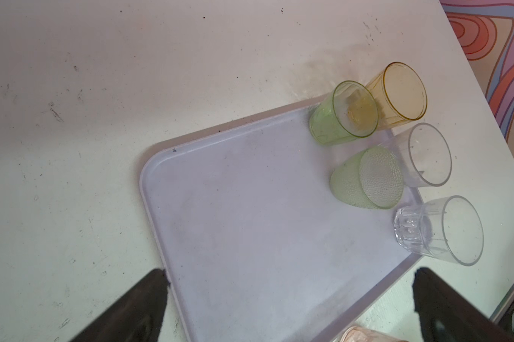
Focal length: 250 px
Along the tool axis, the tray at 281,260 sits beyond the tool tip by 6.2 inches.
Relative to the jaws, the side-to-side position of the tray at 281,260 is 0.3 inches to the left.
